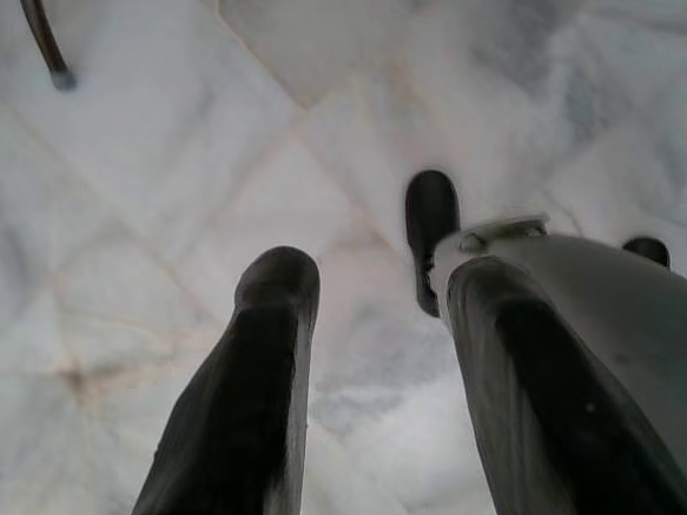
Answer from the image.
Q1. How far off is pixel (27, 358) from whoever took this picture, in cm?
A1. About 68.6 cm.

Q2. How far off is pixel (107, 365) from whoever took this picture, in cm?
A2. About 68.5 cm.

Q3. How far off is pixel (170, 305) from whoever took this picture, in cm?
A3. About 66.6 cm.

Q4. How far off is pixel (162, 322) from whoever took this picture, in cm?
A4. About 67.1 cm.

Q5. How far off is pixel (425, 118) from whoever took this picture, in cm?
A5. About 61.0 cm.

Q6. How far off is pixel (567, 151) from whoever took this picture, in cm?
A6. About 61.1 cm.

